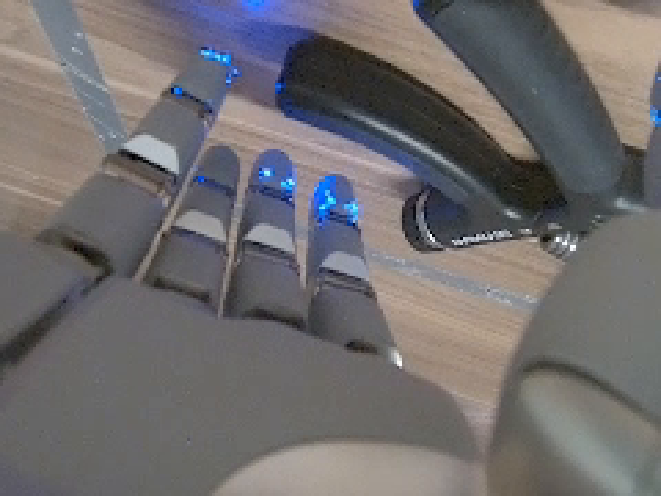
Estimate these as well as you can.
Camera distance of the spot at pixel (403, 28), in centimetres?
17.0
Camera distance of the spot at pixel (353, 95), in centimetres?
17.8
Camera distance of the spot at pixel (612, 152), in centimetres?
16.8
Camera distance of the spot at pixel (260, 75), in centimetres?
21.1
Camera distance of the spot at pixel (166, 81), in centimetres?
23.2
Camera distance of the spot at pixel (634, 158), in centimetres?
18.3
